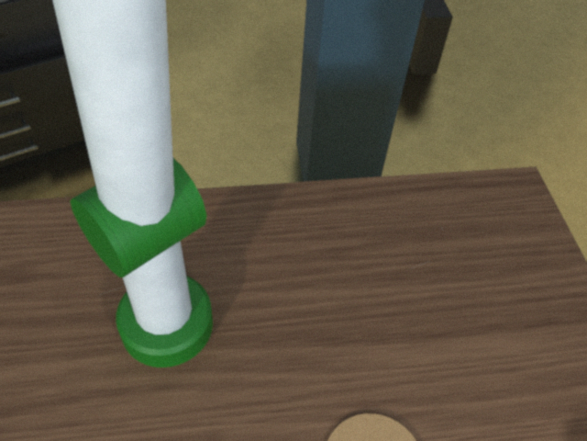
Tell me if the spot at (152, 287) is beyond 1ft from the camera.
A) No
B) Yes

B

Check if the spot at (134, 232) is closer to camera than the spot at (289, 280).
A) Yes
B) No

A

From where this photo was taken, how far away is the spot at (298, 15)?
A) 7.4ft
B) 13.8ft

A

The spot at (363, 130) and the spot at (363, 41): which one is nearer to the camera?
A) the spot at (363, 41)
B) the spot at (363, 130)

A

